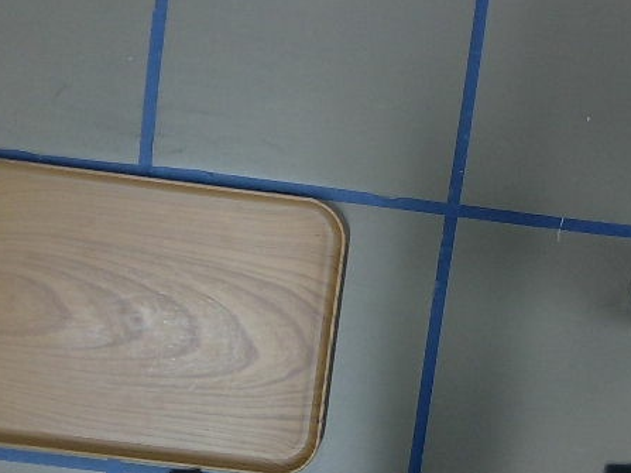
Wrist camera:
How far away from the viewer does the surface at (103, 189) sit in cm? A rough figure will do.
52
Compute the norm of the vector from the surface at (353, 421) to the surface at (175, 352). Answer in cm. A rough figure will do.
15
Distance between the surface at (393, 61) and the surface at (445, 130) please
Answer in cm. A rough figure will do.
7
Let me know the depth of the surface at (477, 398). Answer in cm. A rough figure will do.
53
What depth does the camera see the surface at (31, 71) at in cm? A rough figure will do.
52
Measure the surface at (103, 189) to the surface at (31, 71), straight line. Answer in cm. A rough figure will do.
11
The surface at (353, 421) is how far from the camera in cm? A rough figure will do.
53
